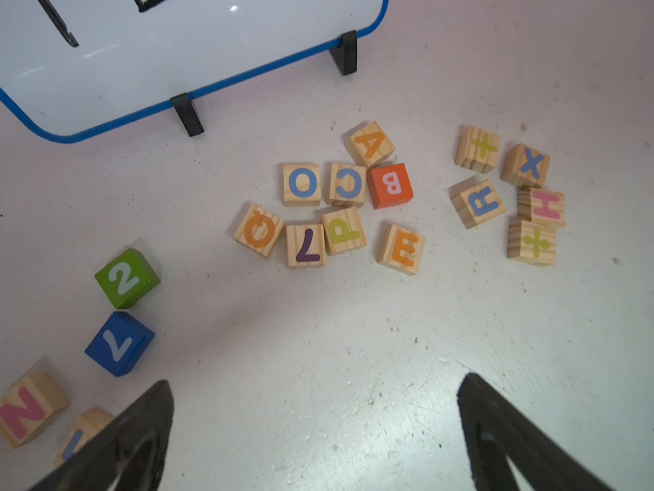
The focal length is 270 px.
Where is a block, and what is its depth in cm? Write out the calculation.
Location: (30, 406)
Edges: (10, 389), (45, 426)
Span in the image = √((45 − 10)² + (426 − 389)²) = 51 px
Actual span ≈ 3.2 cm
Distance from the camera = focal length × actual span ÷ span in the image = 270 × 3.2 ÷ 51 = 16.9 cm
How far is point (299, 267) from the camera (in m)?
0.22
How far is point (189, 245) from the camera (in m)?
0.22
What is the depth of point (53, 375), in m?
0.19
